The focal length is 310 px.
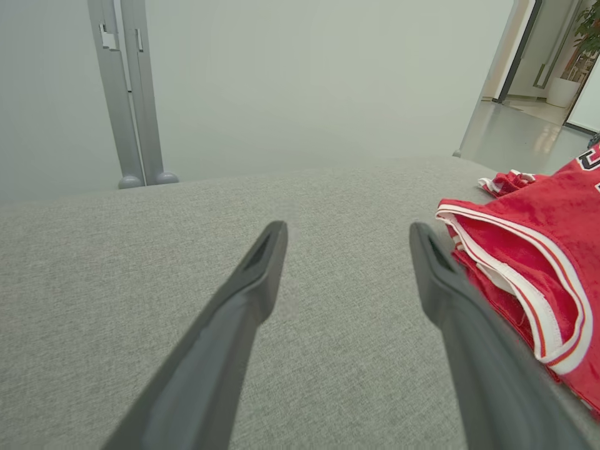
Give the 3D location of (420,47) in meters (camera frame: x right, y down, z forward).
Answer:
(0.325, -0.481, 0.772)

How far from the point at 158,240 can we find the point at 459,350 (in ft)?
0.889

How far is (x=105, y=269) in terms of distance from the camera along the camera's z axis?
25.0cm

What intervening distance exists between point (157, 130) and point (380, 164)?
1.453ft

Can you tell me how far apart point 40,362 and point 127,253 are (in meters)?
0.097

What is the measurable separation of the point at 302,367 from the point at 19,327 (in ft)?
0.581

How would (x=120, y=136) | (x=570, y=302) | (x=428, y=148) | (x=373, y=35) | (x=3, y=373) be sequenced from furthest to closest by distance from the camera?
1. (x=428, y=148)
2. (x=373, y=35)
3. (x=120, y=136)
4. (x=570, y=302)
5. (x=3, y=373)

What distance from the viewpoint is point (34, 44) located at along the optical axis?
483mm

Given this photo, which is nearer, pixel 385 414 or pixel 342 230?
pixel 385 414

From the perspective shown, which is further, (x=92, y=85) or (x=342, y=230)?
(x=92, y=85)

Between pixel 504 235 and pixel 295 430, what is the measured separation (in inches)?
9.98

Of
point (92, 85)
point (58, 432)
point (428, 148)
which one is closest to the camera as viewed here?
point (58, 432)

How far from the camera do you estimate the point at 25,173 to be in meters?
0.574

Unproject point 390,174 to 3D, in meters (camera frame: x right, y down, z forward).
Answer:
(0.146, -0.081, 0.476)

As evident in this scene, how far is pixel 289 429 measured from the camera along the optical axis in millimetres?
168

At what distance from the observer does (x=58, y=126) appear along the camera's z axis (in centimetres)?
55.7

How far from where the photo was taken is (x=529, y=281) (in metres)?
0.240

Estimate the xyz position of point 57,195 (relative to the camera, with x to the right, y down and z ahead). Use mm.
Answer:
(-454, -55, 617)

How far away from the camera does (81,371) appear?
7.26 inches

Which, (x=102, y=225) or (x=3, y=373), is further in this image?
(x=102, y=225)

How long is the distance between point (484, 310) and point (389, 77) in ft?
2.779

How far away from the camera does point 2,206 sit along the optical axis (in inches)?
12.50

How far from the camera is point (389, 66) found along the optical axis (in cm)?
76.3
